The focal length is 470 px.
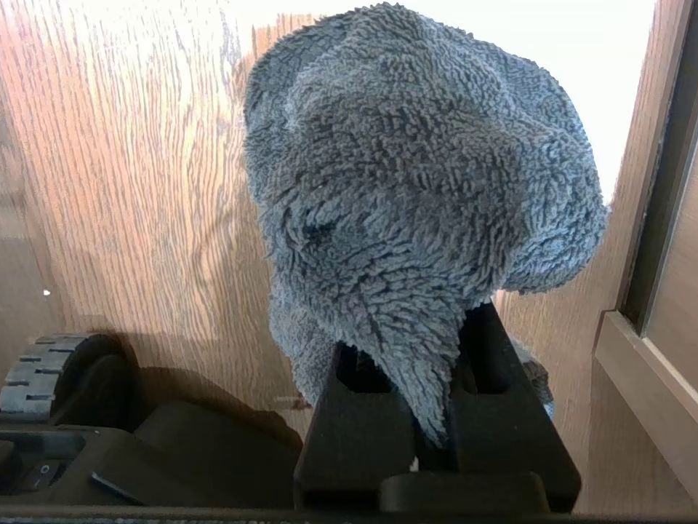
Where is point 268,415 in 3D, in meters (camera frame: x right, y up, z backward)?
(-0.095, -0.183, -0.562)

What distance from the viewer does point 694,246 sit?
1.222 feet

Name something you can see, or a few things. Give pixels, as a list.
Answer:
- cloth (414, 218)

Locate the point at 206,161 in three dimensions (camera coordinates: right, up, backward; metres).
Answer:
(-0.134, 0.094, -0.449)

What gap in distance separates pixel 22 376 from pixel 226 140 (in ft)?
0.931

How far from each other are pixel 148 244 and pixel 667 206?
0.500 meters

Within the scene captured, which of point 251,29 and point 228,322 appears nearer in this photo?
point 251,29

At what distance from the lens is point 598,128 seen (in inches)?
16.27

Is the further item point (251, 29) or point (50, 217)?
point (50, 217)

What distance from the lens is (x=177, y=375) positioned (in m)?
0.552

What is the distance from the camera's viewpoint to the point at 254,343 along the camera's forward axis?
1.721 ft

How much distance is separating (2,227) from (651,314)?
65.2 cm

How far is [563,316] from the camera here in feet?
1.589

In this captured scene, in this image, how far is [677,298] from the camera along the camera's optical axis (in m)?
0.391

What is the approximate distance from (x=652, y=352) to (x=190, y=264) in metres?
0.460

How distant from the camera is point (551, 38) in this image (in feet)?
1.266

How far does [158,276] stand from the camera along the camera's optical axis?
0.503m
